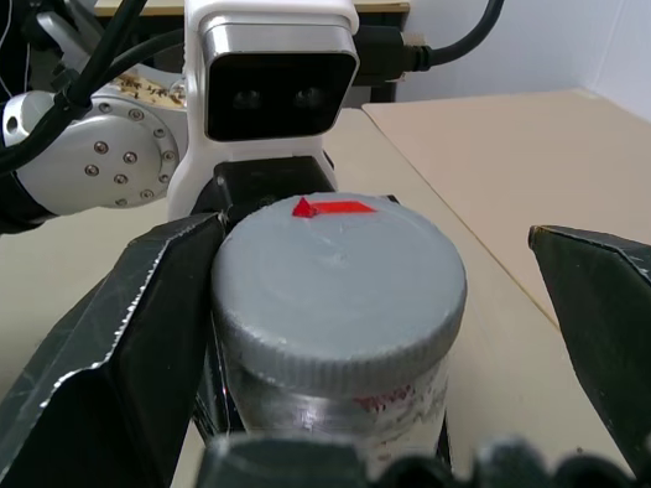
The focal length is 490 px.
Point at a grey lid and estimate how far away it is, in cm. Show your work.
Location: (339, 305)
Edges: (214, 295), (464, 295)
Apparent size = 464 - 214 = 250 px
True size: about 4.2 cm
Depth = focal length * true size / apparent size = 490 * 4.2 / 250 = 8.2 cm
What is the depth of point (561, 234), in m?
0.091
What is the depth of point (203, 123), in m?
0.144
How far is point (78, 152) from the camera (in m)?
0.202
